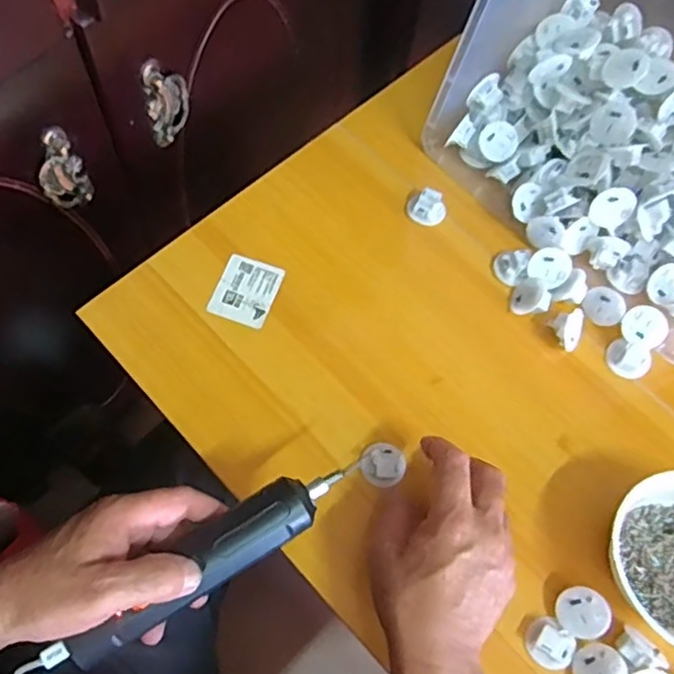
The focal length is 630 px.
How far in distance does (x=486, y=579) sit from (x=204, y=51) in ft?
1.58

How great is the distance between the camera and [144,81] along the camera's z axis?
528 millimetres

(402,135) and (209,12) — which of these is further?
(402,135)

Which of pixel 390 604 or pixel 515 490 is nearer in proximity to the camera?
pixel 390 604

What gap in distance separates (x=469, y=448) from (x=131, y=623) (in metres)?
0.27

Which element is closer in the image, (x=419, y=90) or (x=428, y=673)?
(x=428, y=673)

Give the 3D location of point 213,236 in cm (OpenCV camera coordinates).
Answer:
(-10.9, -8.6, 54.6)

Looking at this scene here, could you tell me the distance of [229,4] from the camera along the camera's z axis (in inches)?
21.51

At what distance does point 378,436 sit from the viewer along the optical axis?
1.599 ft

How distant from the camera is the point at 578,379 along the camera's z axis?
521 millimetres

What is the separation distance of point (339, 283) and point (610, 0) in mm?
316

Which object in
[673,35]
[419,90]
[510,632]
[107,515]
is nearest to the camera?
[107,515]

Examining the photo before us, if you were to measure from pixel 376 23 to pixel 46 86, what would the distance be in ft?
1.26

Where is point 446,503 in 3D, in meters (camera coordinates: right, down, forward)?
(0.066, 0.105, 0.391)

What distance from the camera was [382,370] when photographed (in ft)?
1.68

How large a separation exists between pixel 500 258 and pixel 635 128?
13.7cm

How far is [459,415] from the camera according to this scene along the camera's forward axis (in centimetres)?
49.7

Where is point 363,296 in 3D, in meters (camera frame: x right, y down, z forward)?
(0.020, -0.032, 0.537)

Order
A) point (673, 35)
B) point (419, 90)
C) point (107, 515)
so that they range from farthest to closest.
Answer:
point (419, 90) > point (673, 35) > point (107, 515)

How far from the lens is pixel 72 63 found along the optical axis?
462 millimetres

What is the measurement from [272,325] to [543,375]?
22.1 centimetres

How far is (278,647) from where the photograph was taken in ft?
2.74

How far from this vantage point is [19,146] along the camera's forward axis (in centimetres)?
47.6
